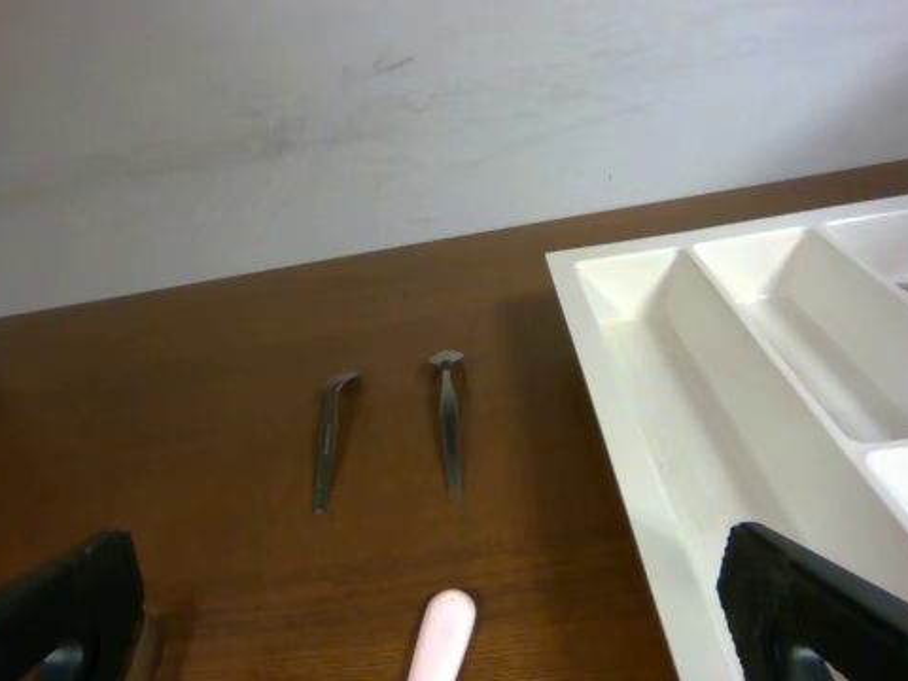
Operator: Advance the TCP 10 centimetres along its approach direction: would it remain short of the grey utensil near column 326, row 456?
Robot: Yes
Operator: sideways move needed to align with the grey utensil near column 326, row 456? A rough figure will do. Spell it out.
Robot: Left: seven centimetres
